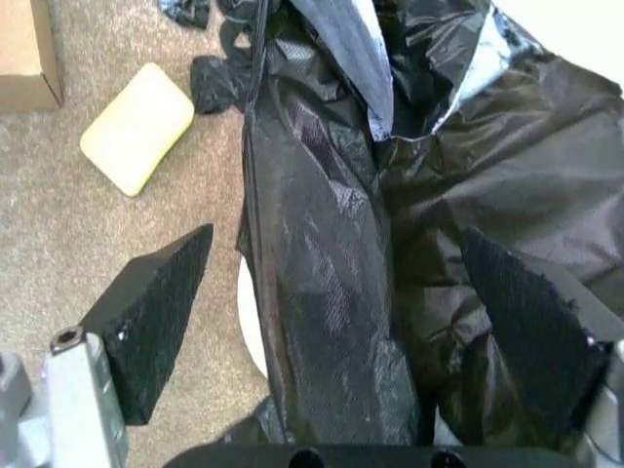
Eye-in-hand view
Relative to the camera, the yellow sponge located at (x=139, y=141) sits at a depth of 35.6 centimeters.
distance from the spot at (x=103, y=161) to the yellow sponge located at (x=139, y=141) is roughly 4.0 centimeters
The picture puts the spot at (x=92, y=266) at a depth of 34.7 centimeters.
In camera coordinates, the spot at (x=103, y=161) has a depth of 34.0 centimeters.
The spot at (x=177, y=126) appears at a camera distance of 37.6 centimeters.
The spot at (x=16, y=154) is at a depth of 32.8 centimeters.
